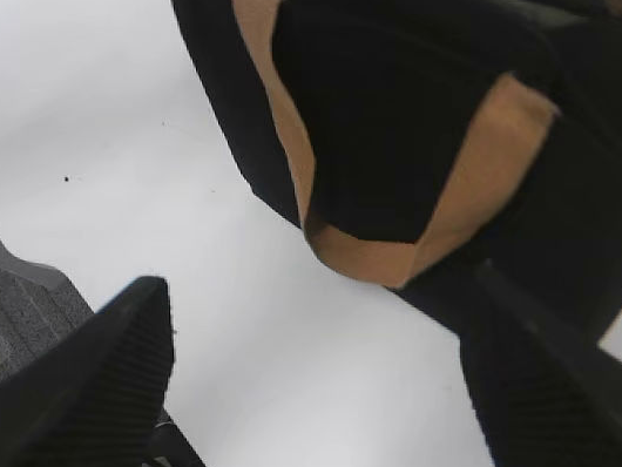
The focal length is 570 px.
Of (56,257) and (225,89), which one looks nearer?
(225,89)

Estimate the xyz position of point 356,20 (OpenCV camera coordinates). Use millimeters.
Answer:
(20, -95, 251)

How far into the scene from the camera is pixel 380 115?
0.895 ft

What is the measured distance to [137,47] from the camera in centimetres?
51.0

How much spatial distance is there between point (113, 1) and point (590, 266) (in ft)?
1.575

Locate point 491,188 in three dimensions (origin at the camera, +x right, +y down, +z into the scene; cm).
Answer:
(7.6, -1.9, 24.2)

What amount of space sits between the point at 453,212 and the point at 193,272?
22.7cm

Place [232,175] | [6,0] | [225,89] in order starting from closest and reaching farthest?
[225,89], [232,175], [6,0]

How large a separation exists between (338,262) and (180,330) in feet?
0.451

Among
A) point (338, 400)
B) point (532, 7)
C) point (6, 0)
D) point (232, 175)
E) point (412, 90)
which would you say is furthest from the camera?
point (6, 0)

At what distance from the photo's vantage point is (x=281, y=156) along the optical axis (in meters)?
0.347

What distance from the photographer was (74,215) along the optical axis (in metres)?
0.468

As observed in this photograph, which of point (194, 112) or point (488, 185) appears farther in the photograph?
point (194, 112)

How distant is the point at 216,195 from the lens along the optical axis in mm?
438

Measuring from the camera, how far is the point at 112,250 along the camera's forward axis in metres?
0.447

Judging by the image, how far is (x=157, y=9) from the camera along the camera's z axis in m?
0.519

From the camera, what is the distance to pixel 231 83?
12.28 inches

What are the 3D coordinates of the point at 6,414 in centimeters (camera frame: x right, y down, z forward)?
(-3.8, 2.2, 7.4)

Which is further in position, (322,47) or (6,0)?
(6,0)

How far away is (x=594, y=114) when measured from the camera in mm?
220

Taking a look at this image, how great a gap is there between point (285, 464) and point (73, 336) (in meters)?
0.297

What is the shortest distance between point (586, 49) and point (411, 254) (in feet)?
0.416

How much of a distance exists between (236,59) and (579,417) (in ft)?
0.831
